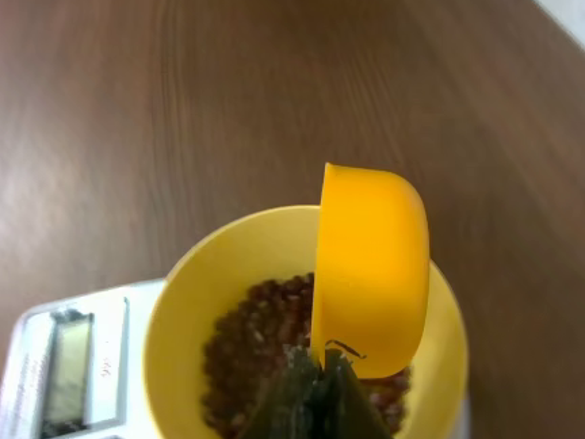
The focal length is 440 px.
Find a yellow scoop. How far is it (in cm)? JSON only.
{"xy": [371, 248], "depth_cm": 10.9}
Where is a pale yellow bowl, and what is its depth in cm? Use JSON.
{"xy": [260, 249], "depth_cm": 20.8}
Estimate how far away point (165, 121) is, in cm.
36.4
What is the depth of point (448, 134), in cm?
36.2
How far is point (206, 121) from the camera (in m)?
0.365
